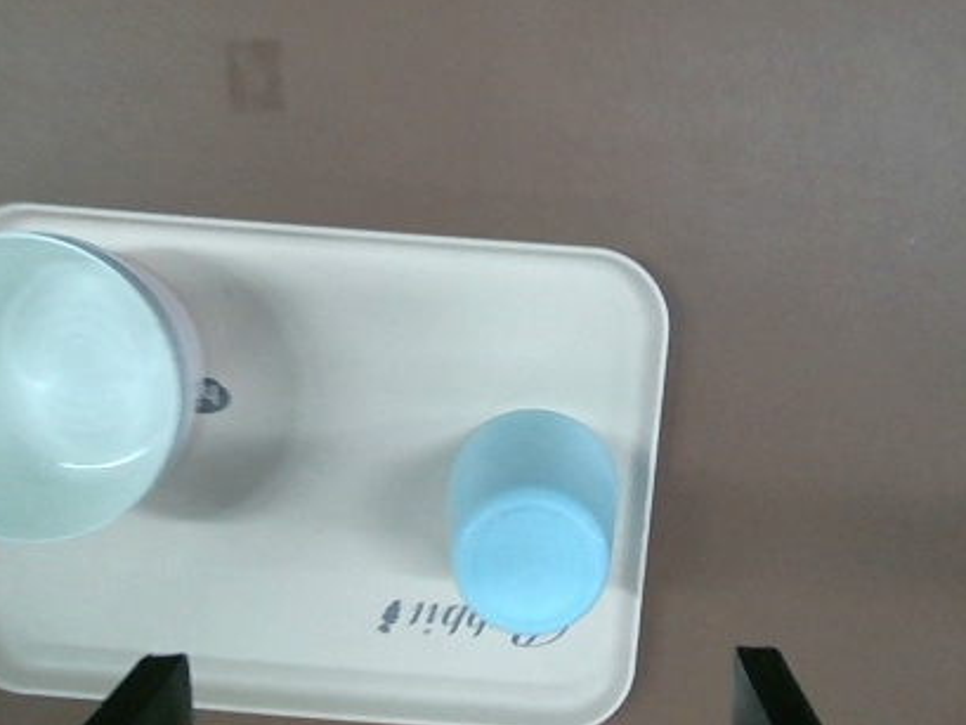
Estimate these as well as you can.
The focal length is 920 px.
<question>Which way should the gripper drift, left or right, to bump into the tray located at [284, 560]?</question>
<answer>left</answer>
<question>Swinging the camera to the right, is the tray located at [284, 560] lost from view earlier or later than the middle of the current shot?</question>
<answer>earlier</answer>
